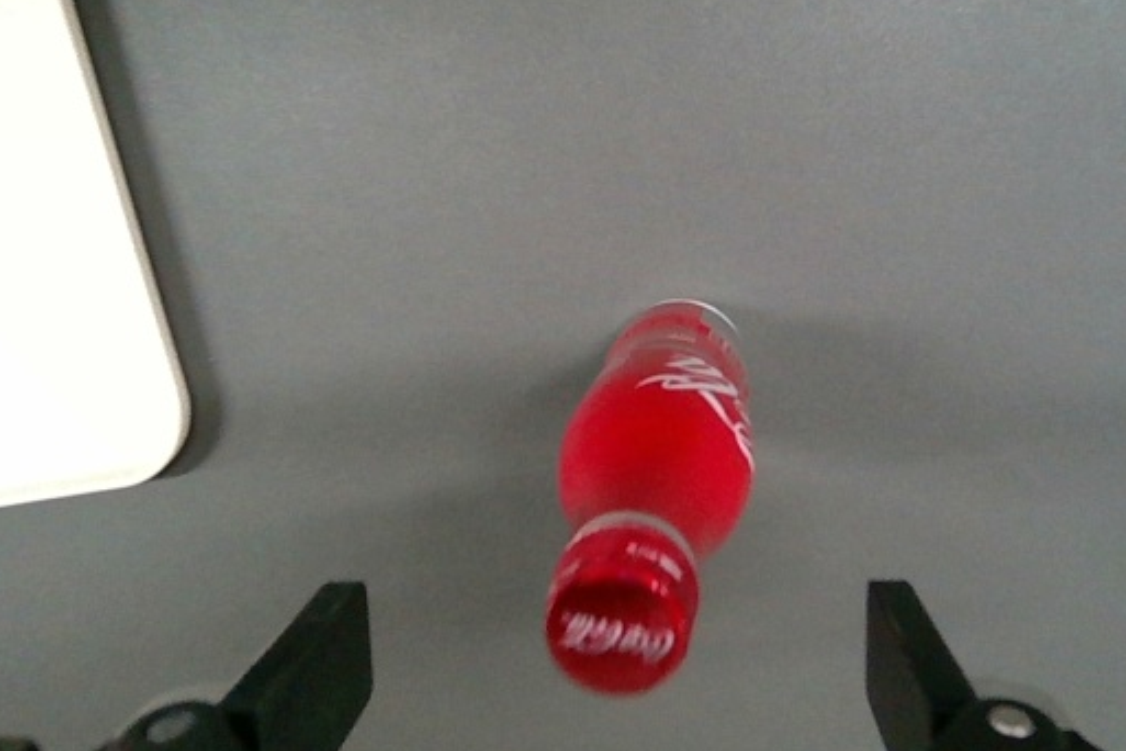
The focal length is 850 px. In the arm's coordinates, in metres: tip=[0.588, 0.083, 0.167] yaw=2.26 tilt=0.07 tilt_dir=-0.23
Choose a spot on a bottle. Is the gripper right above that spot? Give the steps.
Bottle: at (657, 440)
Spot straight below the gripper: (608, 597)
Offset right in the picture ~ 0.006 m
Offset up in the picture ~ 0.015 m
Picture right, in the arm's axes = (cos(yaw), sin(yaw)) = (cos(2.26), sin(2.26)) = (-0.636, 0.772)
Picture up, in the arm's axes = (-sin(yaw), cos(yaw)) = (-0.772, -0.636)
Move = offset right * picture right + offset up * picture up = 0.006 * (-0.636, 0.772) + 0.015 * (-0.772, -0.636) = (-0.015, -0.005) m
Goal = tip + move = (0.588, 0.083) + (-0.015, -0.005) = (0.573, 0.078) m
Length of the move = sqrt((-0.015)**2 + (-0.005)**2) = 0.016 m
Lined up (within 0.02 m)? 0.016 < 0.02, so yes
